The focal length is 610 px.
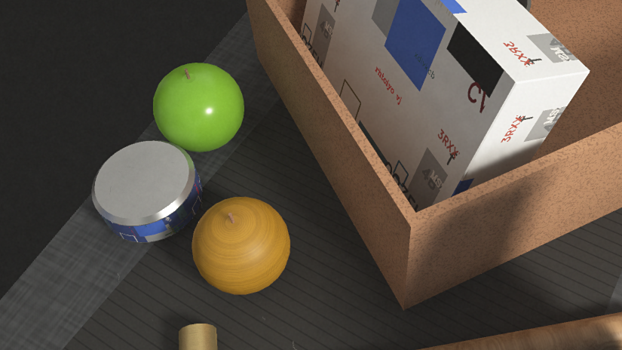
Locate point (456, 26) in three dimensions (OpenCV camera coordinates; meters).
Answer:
(0.089, -0.090, 0.372)

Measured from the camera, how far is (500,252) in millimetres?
442

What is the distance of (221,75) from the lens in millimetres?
516

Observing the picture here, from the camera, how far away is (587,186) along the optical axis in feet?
1.37

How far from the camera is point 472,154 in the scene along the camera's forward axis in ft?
1.25

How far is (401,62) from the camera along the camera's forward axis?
1.412 feet

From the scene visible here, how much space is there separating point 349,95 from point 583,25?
26.8 cm

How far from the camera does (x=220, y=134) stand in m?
0.51

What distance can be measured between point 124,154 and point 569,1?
463mm

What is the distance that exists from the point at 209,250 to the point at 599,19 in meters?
0.45

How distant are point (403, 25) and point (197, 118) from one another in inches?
7.25

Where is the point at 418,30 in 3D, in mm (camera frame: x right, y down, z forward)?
(72, -96, 406)

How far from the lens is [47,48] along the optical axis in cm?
179.0

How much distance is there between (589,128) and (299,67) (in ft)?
0.86

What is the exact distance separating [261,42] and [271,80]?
42 millimetres

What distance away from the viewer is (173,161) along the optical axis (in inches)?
19.79

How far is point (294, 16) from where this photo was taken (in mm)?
585

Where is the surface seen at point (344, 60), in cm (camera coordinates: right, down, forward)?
(2.8, -9.4, 50.2)
